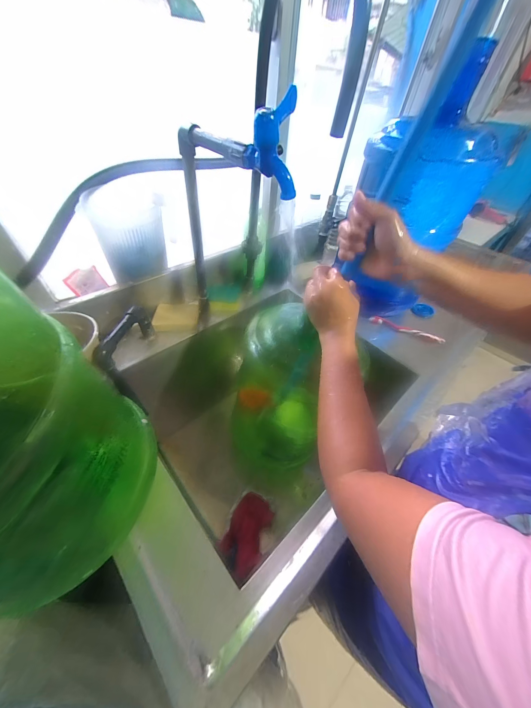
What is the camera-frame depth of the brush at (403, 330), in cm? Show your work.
Edges: (369, 318), (443, 343)
Actual size across the line of sight ≈ 20.7 cm
Apparent size = sqrt((443 - 369)^2 + (343 - 318)^2) = 78 px
Focal length ≈ 250 px
Depth = focal length * actual size / apparent size = 250 * 20.7 / 78 = 66.3 cm
